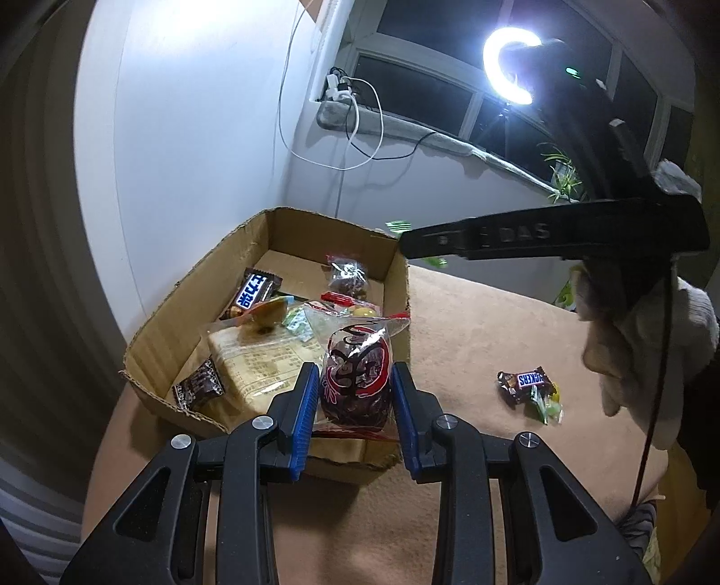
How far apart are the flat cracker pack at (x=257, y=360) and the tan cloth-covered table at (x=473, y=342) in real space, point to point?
~24.5 cm
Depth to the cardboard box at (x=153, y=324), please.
14.7 cm, roughly.
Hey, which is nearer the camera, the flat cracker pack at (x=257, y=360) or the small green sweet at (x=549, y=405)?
The flat cracker pack is closest.
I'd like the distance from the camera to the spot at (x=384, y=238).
That's 31.3 cm.
